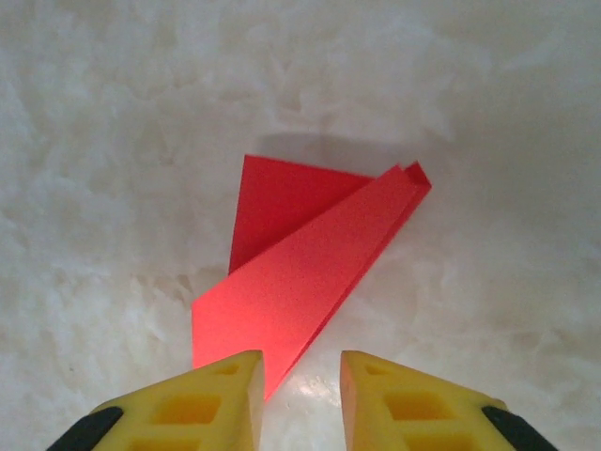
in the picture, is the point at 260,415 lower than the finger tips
Yes.
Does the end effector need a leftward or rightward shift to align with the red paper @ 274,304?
left
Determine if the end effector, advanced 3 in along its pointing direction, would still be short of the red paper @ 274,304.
No.
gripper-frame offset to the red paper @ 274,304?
0.4 in left, 0.8 in down, 2.1 in forward.
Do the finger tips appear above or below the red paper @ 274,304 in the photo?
Below.
